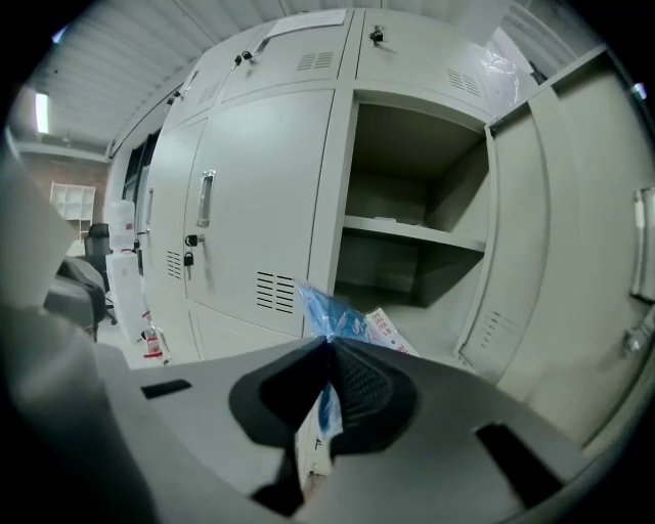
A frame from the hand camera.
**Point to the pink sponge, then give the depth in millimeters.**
Not in this picture.

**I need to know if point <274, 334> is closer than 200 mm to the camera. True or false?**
False.

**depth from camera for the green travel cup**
Not in the image.

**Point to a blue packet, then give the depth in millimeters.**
<333, 319>, 124 mm

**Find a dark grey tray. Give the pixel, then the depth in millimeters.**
Not in view.

